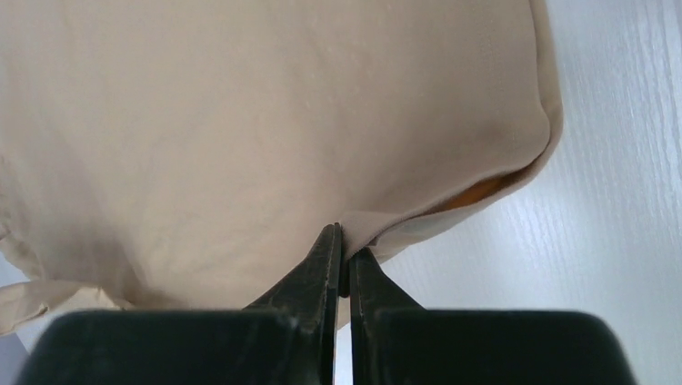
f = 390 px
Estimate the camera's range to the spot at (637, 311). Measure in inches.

I'd say 7.3 inches.

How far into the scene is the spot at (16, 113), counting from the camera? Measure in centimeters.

39.6 centimeters from the camera.

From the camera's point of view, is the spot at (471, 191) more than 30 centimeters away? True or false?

False.

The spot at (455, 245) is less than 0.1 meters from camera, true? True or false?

False.

